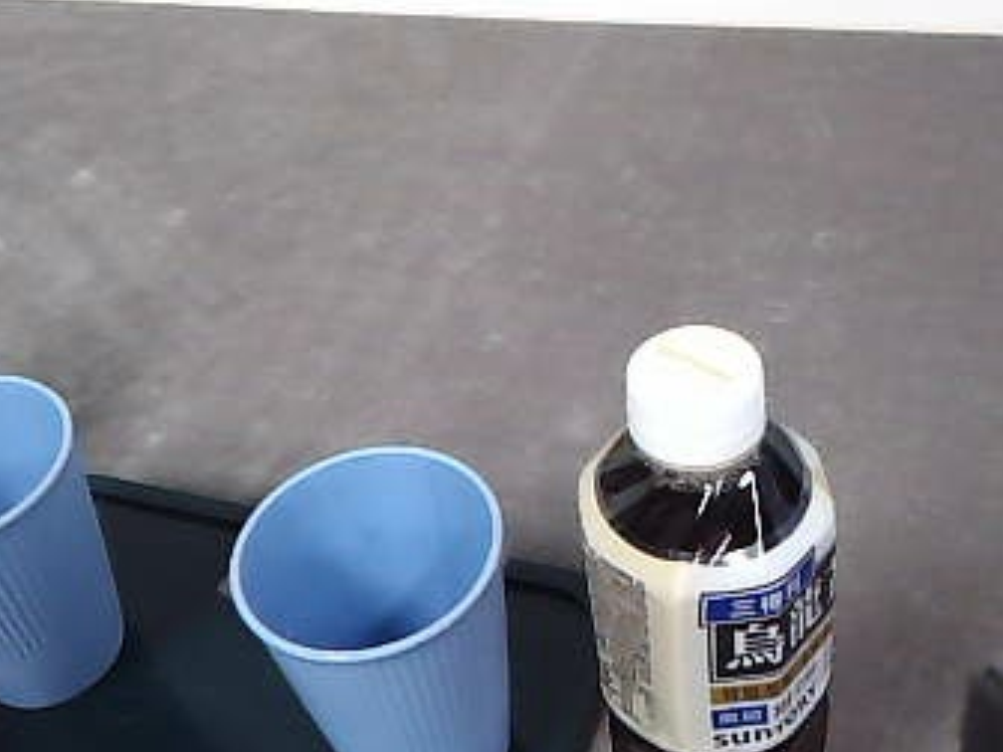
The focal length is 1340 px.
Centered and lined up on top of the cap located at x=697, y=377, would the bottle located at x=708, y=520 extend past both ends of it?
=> Yes
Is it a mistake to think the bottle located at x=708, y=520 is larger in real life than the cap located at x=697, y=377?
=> No
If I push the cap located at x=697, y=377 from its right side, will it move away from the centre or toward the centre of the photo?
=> Toward the centre
